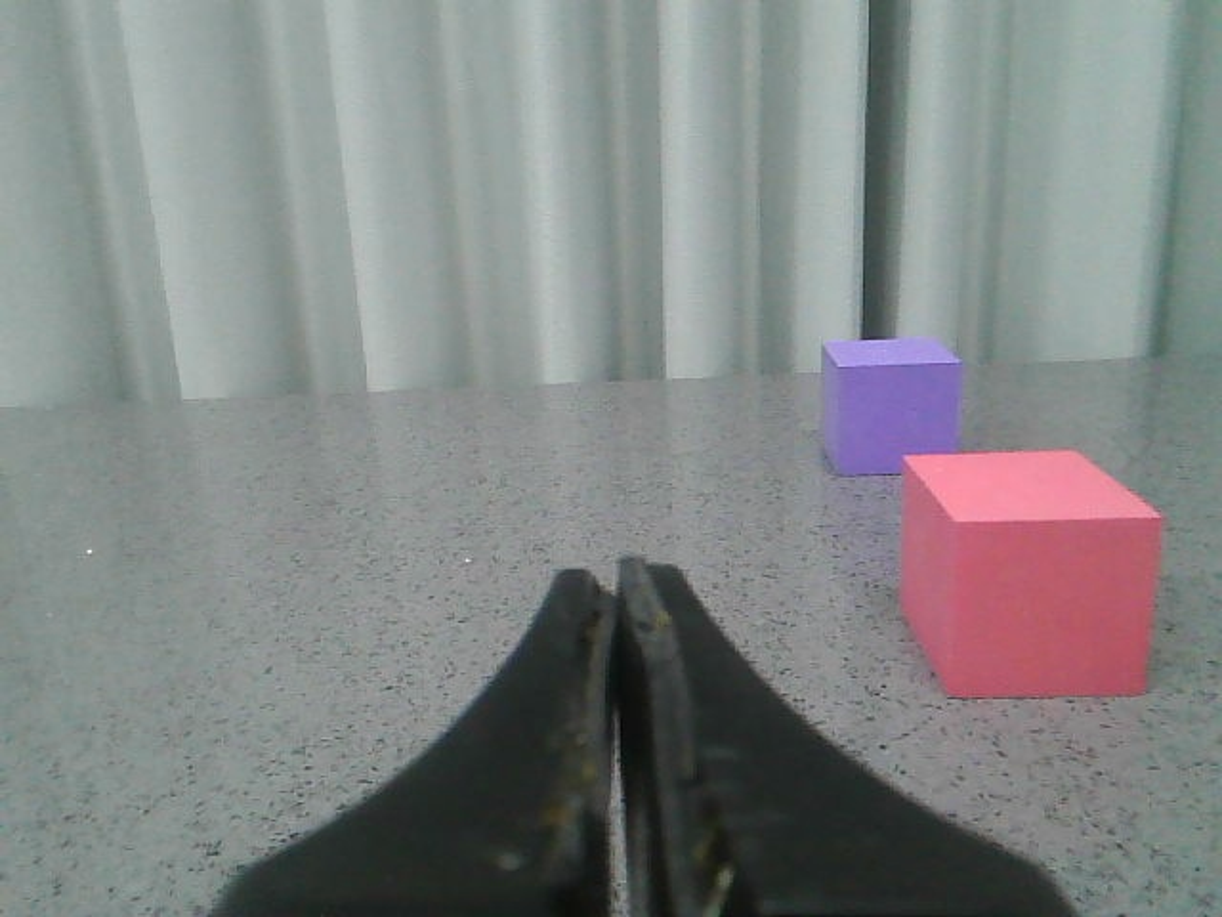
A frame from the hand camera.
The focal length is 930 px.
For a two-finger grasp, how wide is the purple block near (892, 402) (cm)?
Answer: Approximately 6.8 cm
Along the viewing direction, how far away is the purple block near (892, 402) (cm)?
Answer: Approximately 47.8 cm
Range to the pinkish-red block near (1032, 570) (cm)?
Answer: Approximately 28.4 cm
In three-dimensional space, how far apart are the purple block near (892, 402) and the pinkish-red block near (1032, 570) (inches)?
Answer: Approximately 7.9 in
